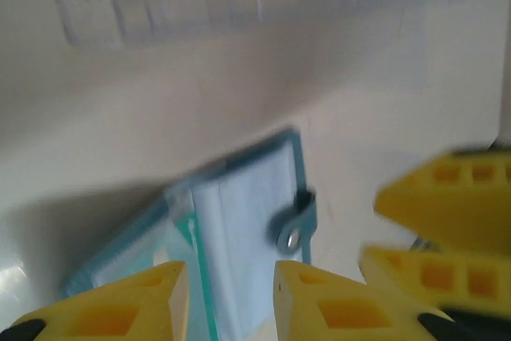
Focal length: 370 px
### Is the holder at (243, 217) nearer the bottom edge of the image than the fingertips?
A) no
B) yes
A

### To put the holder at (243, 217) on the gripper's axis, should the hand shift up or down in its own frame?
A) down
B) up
A

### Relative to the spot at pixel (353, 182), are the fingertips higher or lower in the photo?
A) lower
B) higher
A

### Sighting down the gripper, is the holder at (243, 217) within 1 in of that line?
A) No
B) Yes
A

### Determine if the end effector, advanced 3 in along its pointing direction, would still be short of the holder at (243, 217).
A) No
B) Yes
B

